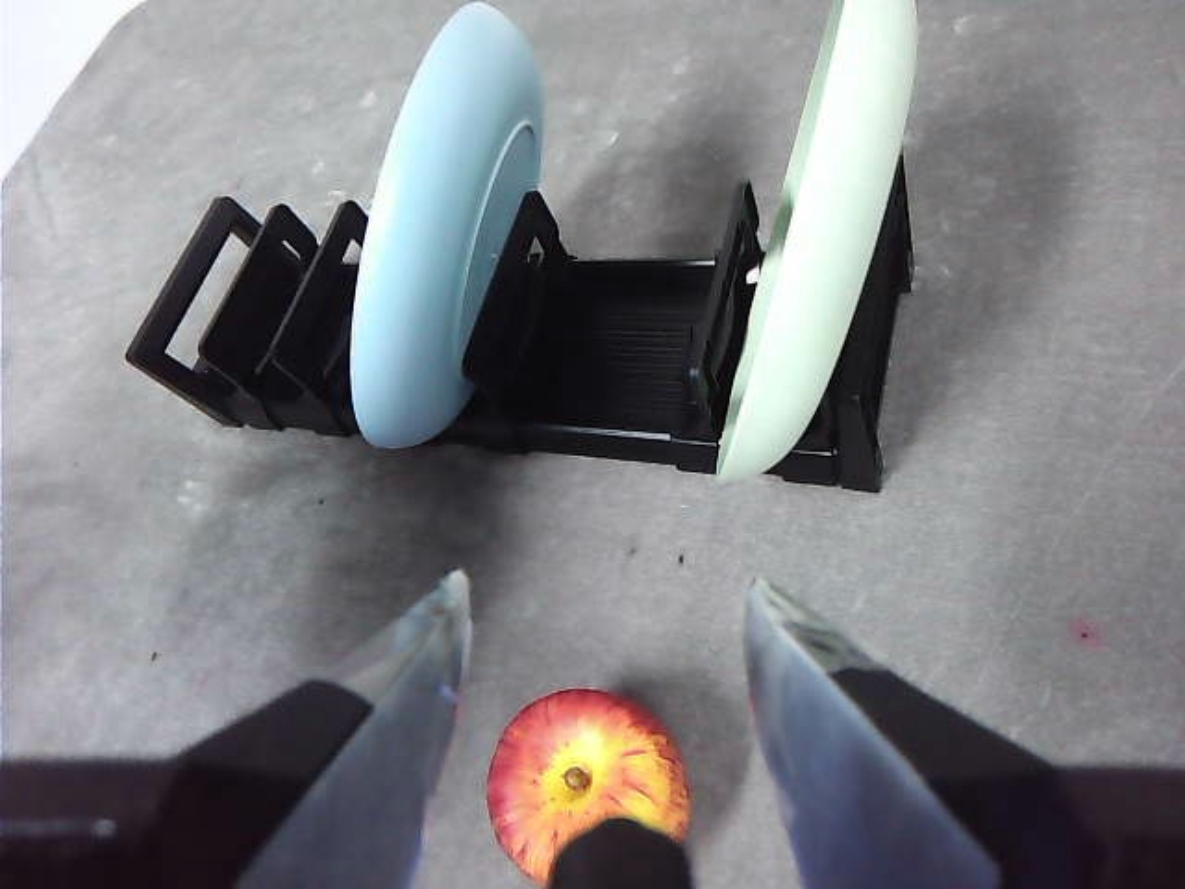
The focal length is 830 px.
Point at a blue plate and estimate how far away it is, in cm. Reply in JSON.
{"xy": [458, 171], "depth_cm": 29.9}
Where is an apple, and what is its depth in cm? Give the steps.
Pixel: (586, 758)
Edge pixels: (490, 807), (677, 747)
Size in pixels = sqrt((677 - 490)**2 + (807 - 747)**2) = 196 px
Real size ~ 6.9 cm
Distance = focal length * real size / size in pixels = 830 * 6.9 / 196 = 29.2 cm
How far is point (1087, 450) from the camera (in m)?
0.336
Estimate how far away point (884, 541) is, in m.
0.349
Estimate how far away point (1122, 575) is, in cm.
31.1
